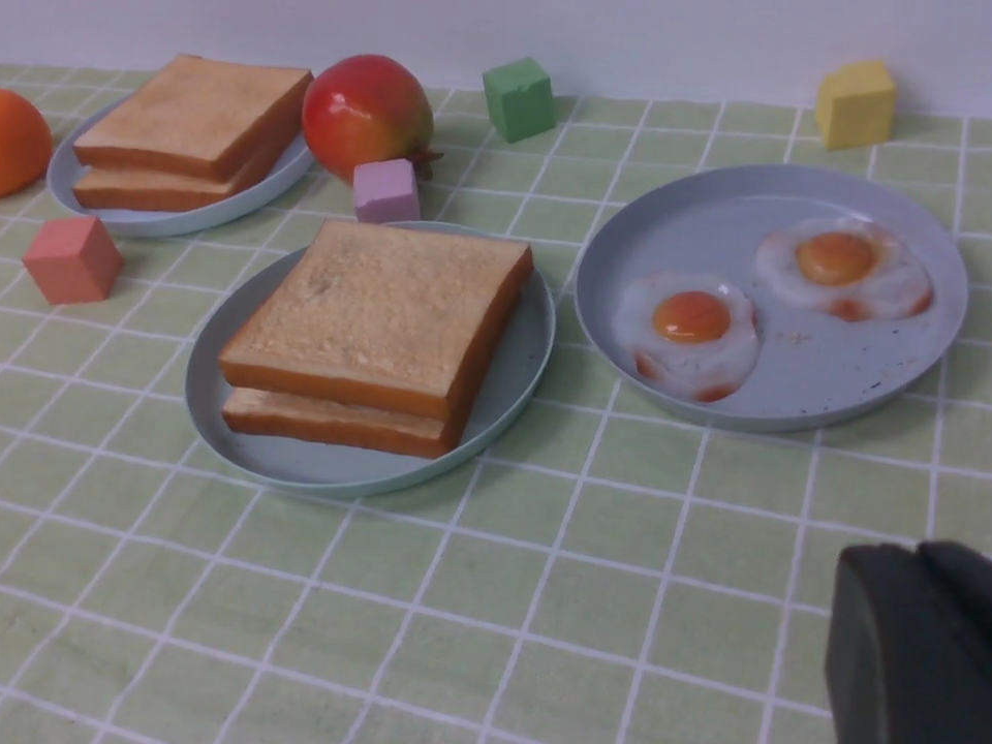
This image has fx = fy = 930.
teleop here, will the eggs located at (690, 327) fit between the pads at 3 centimetres open?
=> no
How far off is the egg plate located at (933, 332) from whoever took this picture (cm)? Leave out the unit.
=> 44.4
